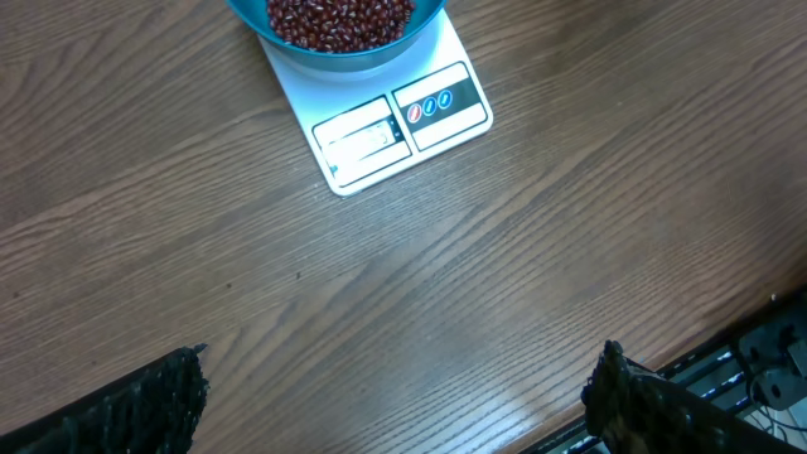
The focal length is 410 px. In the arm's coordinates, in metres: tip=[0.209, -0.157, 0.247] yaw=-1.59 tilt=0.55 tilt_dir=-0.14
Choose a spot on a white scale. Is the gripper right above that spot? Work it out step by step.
White scale: pixel (385, 115)
Where the gripper would land: (379, 294)
Error right in the picture ≈ 0.001 m
Error up in the picture ≈ 0.148 m
Picture right, in the arm's axes = (cos(yaw), sin(yaw)) = (cos(-1.59), sin(-1.59)) = (-0.019, -1.000)
Picture up, in the arm's axes = (-sin(yaw), cos(yaw)) = (1.000, -0.019)
Move = error right × picture right + error up × picture up = 0.001 × (-0.019, -1.000) + 0.148 × (1.000, -0.019) = (0.148, -0.004) m
New position = tip + move = (0.209, -0.157) + (0.148, -0.004) = (0.357, -0.161) m
Length of the move = √(0.148² + (-0.004)²) = 0.148 m
Lined up (within 0.02 m)? 0.148 ≥ 0.02, so no
